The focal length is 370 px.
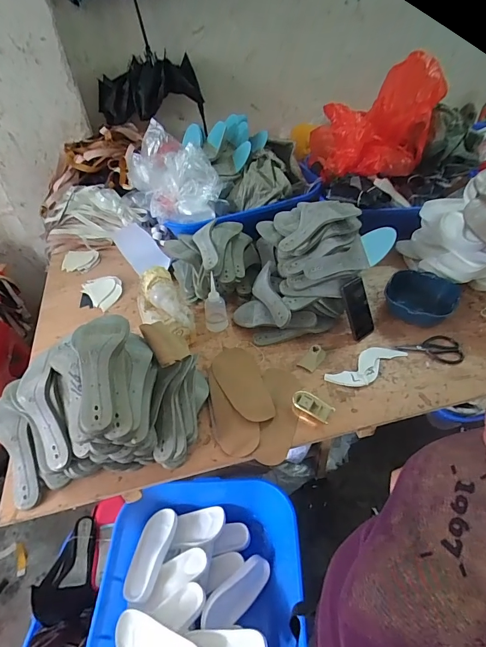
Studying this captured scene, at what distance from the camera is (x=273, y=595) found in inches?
39.79

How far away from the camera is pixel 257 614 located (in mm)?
975

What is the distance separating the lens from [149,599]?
0.977 meters

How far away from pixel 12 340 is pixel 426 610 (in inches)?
65.32

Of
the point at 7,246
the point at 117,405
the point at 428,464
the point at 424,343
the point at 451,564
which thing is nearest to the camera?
the point at 451,564

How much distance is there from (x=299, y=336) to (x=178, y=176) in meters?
0.649

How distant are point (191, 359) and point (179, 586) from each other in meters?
0.641

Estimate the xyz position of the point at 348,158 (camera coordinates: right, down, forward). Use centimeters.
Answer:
(34.2, -53.5, 119.6)

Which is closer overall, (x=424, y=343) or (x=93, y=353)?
(x=93, y=353)

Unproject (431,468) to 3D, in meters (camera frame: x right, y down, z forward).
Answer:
(0.148, 0.114, 0.290)

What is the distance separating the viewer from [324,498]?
139.7cm

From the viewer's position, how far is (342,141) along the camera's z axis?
3.830 ft

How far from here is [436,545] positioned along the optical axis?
241 millimetres

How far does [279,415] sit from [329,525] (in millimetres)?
754

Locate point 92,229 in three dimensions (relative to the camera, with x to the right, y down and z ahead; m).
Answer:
(-0.571, -0.357, 1.402)

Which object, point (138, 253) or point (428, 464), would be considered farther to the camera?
point (138, 253)

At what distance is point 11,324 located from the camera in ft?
5.596

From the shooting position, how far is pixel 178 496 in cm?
114.0

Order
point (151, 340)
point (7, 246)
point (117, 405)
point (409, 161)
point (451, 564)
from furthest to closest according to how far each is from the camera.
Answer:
point (7, 246) > point (409, 161) > point (151, 340) > point (117, 405) > point (451, 564)

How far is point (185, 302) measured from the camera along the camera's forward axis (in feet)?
3.753

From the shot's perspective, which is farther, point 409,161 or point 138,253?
point 138,253

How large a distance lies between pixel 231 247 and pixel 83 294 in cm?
51.1

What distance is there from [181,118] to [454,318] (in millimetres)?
1332
